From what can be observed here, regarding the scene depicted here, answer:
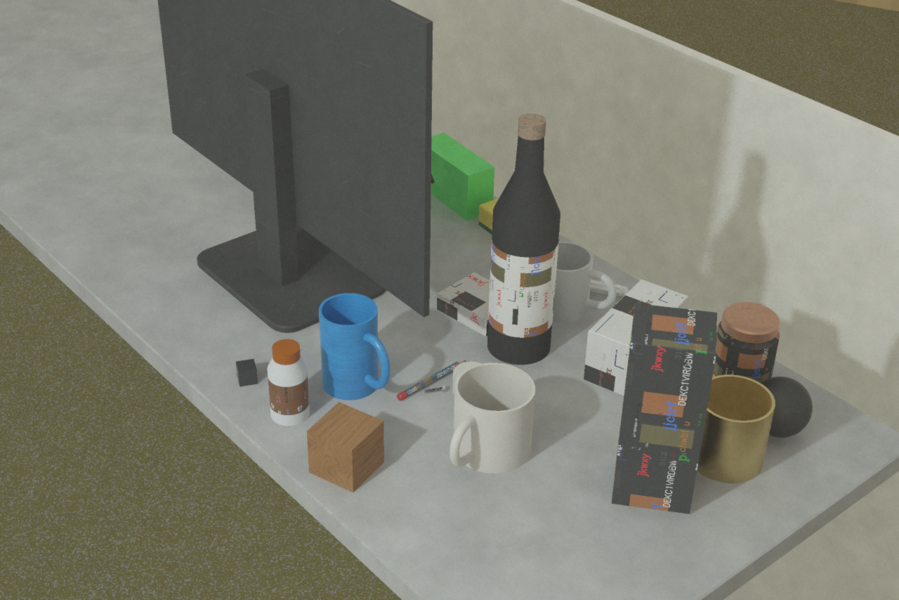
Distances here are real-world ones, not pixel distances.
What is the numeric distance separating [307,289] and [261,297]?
0.195 feet

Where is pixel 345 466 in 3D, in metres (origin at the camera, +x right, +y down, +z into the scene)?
(-0.106, 0.170, 1.341)

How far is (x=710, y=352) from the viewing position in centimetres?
122.3

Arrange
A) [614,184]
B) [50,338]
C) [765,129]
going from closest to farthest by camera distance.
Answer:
1. [765,129]
2. [614,184]
3. [50,338]

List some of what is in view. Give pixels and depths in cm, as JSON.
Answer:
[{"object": "box", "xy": [664, 407], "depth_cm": 126.7}, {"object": "ball", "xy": [789, 406], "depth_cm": 139.9}]

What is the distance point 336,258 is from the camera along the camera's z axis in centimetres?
170.7

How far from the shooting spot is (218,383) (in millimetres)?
1503

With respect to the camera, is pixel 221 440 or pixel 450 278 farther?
pixel 221 440

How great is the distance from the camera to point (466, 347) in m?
1.569

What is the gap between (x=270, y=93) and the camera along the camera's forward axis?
4.926ft

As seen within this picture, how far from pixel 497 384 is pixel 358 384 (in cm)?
16.3

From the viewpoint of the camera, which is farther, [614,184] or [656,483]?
[614,184]

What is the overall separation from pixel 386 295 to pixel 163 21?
0.469 m

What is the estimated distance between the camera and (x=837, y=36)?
453.0cm

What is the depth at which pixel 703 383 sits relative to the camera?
1243mm

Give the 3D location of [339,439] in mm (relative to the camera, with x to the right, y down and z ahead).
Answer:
(-112, 143, 1338)

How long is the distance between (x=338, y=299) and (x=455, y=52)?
40.72 inches

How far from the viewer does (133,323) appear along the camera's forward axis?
1.597 m
